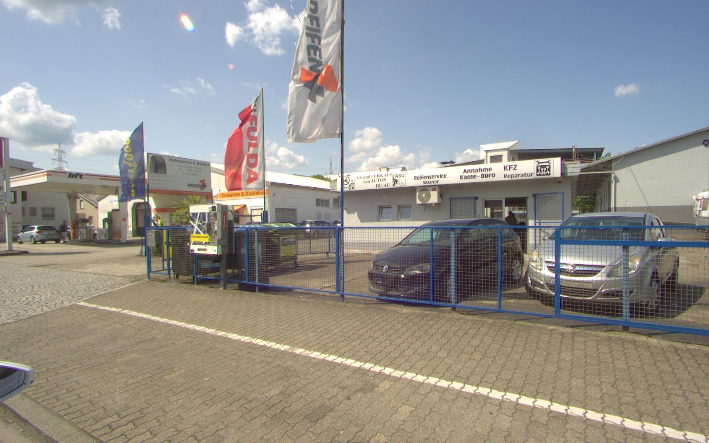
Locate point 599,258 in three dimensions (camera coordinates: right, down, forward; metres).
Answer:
(3.35, 0.40, 4.97)

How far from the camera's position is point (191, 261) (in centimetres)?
876

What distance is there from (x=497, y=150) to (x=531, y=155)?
7.86 meters

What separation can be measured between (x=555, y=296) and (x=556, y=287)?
14 centimetres

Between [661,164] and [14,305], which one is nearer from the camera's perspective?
[14,305]

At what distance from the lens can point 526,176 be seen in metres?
12.6

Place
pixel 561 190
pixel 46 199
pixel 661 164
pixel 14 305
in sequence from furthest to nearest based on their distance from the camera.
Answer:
1. pixel 46 199
2. pixel 661 164
3. pixel 561 190
4. pixel 14 305

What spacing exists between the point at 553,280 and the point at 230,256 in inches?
242

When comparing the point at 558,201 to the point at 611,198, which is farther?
the point at 611,198

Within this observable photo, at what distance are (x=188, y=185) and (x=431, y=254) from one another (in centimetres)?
784

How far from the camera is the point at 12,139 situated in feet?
66.1

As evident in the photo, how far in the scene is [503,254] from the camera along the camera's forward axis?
481 cm

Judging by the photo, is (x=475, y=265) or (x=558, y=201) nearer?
(x=475, y=265)

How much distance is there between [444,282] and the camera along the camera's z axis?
19.5 ft

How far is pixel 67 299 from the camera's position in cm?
710

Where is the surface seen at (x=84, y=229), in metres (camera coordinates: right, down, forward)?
(-23.29, 0.12, 31.16)

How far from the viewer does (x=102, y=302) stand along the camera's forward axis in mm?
6922

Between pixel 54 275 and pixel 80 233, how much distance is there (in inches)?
1031

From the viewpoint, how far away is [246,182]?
1286 cm

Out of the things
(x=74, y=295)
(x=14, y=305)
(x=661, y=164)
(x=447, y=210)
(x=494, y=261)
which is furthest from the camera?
(x=661, y=164)

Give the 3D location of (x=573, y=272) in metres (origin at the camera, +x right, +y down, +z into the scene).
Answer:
(3.05, 0.59, 5.06)

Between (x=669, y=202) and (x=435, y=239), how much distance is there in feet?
97.8

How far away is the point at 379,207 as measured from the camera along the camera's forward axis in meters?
16.7
